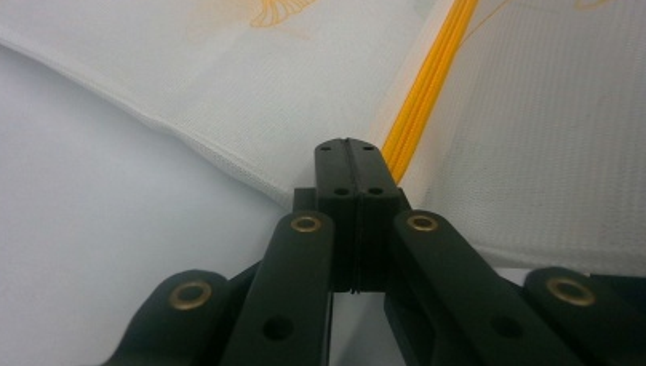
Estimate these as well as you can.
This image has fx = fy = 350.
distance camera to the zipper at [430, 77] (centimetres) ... 13.4
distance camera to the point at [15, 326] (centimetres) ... 9.5
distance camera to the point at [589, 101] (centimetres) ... 12.9
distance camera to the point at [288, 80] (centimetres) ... 13.1
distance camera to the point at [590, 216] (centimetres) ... 10.1
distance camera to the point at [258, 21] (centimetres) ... 14.8
